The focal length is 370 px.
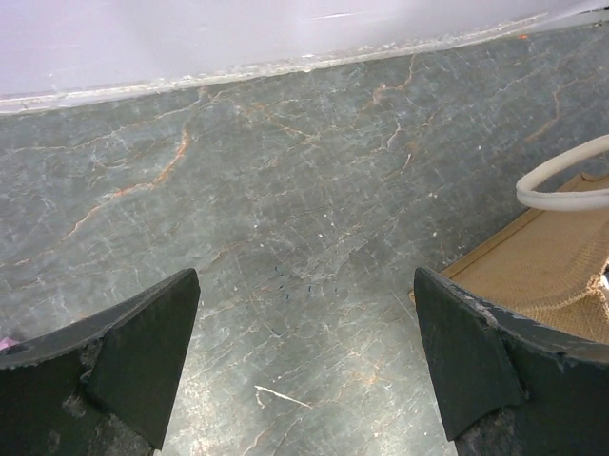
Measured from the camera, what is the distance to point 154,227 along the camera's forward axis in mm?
423

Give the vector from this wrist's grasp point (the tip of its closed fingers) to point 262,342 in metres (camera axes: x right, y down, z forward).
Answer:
(-0.052, 0.111, 0.268)

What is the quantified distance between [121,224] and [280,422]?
0.282 m

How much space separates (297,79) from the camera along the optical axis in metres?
0.495

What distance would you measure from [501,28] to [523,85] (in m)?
0.093

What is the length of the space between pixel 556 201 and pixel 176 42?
408 millimetres

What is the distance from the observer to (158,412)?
0.356 ft

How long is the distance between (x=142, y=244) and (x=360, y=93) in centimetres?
34.1

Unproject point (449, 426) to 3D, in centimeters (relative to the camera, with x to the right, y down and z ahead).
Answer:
(4.2, 6.1, 11.2)

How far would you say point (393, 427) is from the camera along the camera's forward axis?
423 millimetres

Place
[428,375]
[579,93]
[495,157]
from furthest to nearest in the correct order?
[579,93] > [495,157] > [428,375]

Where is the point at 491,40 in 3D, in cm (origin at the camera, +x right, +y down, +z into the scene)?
(28.1, -29.1, 57.0)

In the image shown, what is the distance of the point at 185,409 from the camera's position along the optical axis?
390 millimetres

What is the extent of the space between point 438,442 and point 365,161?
35.2cm

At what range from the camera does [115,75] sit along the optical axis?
420mm

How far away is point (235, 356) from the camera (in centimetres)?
40.9

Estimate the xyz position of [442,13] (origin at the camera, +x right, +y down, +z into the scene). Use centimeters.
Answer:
(17.2, -28.0, 48.0)

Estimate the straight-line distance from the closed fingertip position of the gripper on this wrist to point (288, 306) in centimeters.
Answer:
29.2

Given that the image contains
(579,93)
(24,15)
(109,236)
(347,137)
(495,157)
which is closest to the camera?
(24,15)

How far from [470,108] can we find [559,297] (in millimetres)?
367

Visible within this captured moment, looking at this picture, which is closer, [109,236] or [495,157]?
[109,236]

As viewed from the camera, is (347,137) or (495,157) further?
(495,157)

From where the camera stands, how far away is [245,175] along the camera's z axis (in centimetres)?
45.5

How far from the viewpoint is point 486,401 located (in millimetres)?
89

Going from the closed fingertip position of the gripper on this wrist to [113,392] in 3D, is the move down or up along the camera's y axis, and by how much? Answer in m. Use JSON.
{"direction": "down", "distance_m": 0.019}

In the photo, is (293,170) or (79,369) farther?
(293,170)

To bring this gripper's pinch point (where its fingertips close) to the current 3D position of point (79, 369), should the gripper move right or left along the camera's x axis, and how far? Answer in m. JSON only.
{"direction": "left", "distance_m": 0.043}
